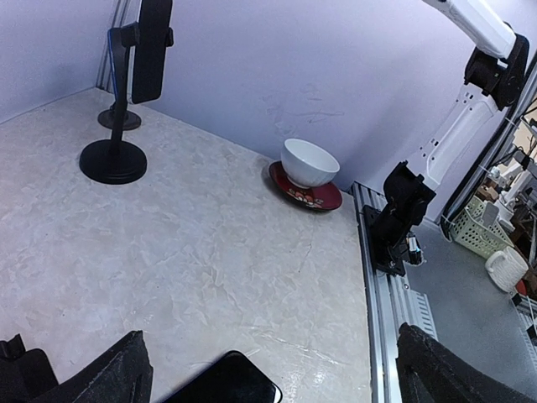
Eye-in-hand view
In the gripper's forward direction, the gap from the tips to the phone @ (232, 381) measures 0.077 m.
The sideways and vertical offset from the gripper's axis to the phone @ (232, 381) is 0.035 m left and 0.162 m down.
